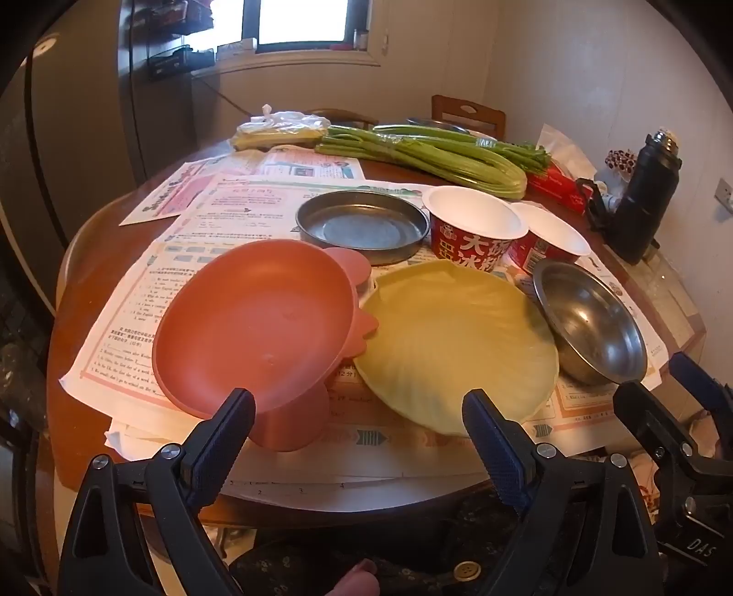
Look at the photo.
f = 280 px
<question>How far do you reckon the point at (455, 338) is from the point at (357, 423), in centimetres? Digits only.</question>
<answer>9.6</answer>
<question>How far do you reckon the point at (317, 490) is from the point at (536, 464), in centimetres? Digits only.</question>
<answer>11.1</answer>
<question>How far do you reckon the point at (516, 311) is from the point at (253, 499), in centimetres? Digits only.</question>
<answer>22.8</answer>
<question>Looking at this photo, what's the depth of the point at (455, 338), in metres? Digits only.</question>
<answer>0.201</answer>
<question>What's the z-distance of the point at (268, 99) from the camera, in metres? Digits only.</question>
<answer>1.027</answer>
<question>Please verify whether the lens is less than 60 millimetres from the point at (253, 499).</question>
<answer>Nope</answer>
